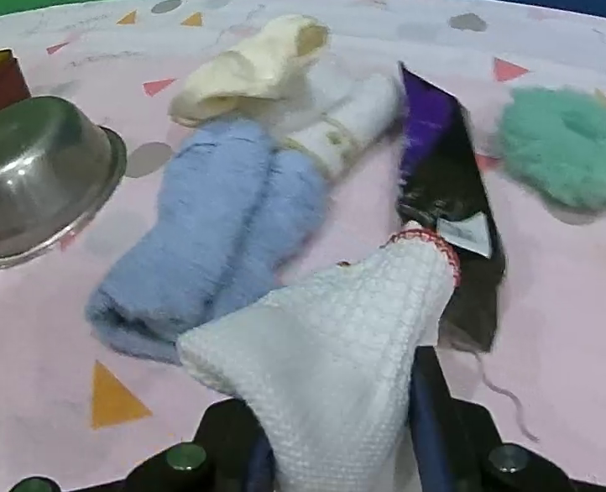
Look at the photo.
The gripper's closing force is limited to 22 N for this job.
Give me the range from the camera to the dark purple packet at pixel x=443, y=179.
20.3 centimeters
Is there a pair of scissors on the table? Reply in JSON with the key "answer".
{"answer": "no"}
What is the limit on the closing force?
22 N
Which one is closer to the lens, the blue rolled towel at pixel x=221, y=221 or the upturned steel bowl at pixel x=28, y=179, in this image?
the blue rolled towel
Quick one: the teal scrunchie at pixel x=573, y=149 or the point at pixel x=347, y=355, which is farther out from the camera?
the teal scrunchie
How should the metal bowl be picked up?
Grip it firmly by the rim.
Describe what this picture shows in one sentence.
A black gripper holds a piece of textured fabric above a pink patterned tablecloth scattered with soft items, a dark wrapper and a metal bowl.
